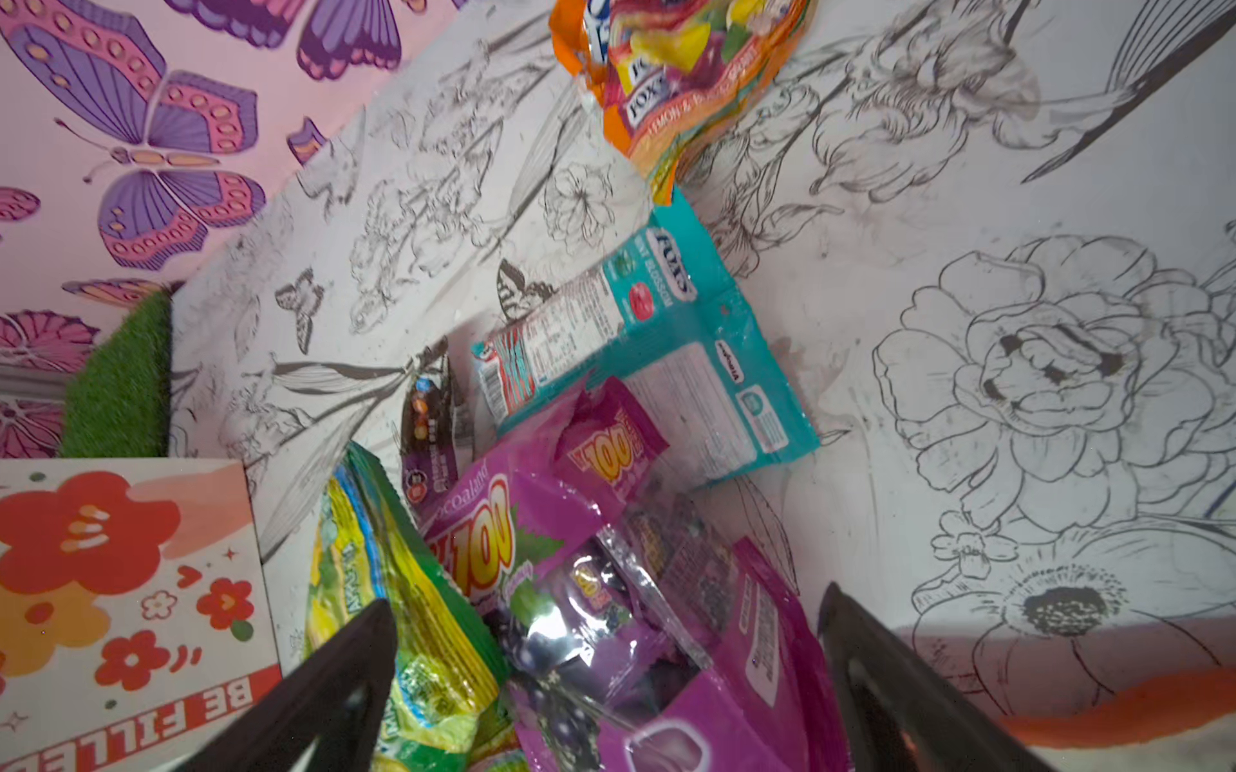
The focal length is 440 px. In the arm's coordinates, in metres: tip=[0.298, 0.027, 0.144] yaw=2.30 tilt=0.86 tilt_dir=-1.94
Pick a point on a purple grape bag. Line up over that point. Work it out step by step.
Purple grape bag: at (636, 601)
Where the gripper would land: (690, 589)
Offset right in the picture ≈ -0.015 m
Offset up in the picture ≈ -0.003 m
Picture right, in the arm's axes = (cos(yaw), sin(yaw)) = (cos(2.30), sin(2.30)) = (-0.666, 0.746)
Picture up, in the arm's axes = (-sin(yaw), cos(yaw)) = (-0.746, -0.666)
Move = offset right × picture right + offset up × picture up = -0.015 × (-0.666, 0.746) + (-0.003) × (-0.746, -0.666) = (0.012, -0.009) m
New position = tip + move = (0.298, 0.027) + (0.012, -0.009) = (0.310, 0.018) m
Distance to move = √(0.012² + (-0.009)²) = 0.015 m
Lined up before the move (within 0.02 m)? 0.015 < 0.02, so yes
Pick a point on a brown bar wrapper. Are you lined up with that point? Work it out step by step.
Brown bar wrapper: at (427, 428)
Where the gripper would land: (690, 589)
Offset right in the picture ≈ -0.182 m
Offset up in the picture ≈ 0.069 m
Picture right, in the arm's axes = (cos(yaw), sin(yaw)) = (cos(2.30), sin(2.30)) = (-0.666, 0.746)
Picture up, in the arm's axes = (-sin(yaw), cos(yaw)) = (-0.746, -0.666)
Move = offset right × picture right + offset up × picture up = -0.182 × (-0.666, 0.746) + 0.069 × (-0.746, -0.666) = (0.070, -0.182) m
New position = tip + move = (0.298, 0.027) + (0.070, -0.182) = (0.368, -0.155) m
Distance to move = √(0.070² + (-0.182)²) = 0.195 m
Lined up (within 0.02 m)? 0.195 ≥ 0.02, so no
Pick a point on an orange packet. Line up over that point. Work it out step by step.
Orange packet: at (674, 80)
Where the gripper would land: (690, 589)
Offset right in the picture ≈ -0.002 m
Offset up in the picture ≈ 0.211 m
Picture right, in the arm's axes = (cos(yaw), sin(yaw)) = (cos(2.30), sin(2.30)) = (-0.666, 0.746)
Picture up, in the arm's axes = (-sin(yaw), cos(yaw)) = (-0.746, -0.666)
Move = offset right × picture right + offset up × picture up = -0.002 × (-0.666, 0.746) + 0.211 × (-0.746, -0.666) = (-0.156, -0.142) m
New position = tip + move = (0.298, 0.027) + (-0.156, -0.142) = (0.142, -0.115) m
Distance to move = √((-0.156)² + (-0.142)²) = 0.211 m
Lined up before the move (within 0.02 m)? 0.211 ≥ 0.02, so no
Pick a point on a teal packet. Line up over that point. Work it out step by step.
Teal packet: at (668, 347)
Where the gripper would land: (690, 589)
Offset right in the picture ≈ -0.017 m
Offset up in the picture ≈ 0.093 m
Picture right, in the arm's axes = (cos(yaw), sin(yaw)) = (cos(2.30), sin(2.30)) = (-0.666, 0.746)
Picture up, in the arm's axes = (-sin(yaw), cos(yaw)) = (-0.746, -0.666)
Move = offset right × picture right + offset up × picture up = -0.017 × (-0.666, 0.746) + 0.093 × (-0.746, -0.666) = (-0.058, -0.075) m
New position = tip + move = (0.298, 0.027) + (-0.058, -0.075) = (0.240, -0.048) m
Distance to move = √((-0.058)² + (-0.075)²) = 0.095 m
Lined up before the move (within 0.02 m)? 0.095 ≥ 0.02, so no
